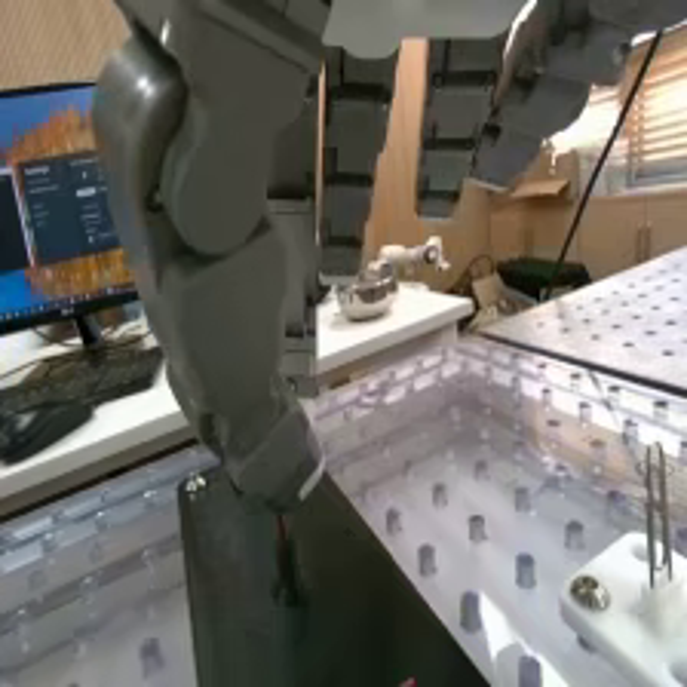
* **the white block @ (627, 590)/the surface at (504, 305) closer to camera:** The white block @ (627, 590).
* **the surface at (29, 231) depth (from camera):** 0.777 m.
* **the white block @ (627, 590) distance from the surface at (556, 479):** 0.064 m.
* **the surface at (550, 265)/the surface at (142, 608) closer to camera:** The surface at (142, 608).
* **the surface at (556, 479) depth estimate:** 0.185 m.
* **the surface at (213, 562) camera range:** 0.165 m.
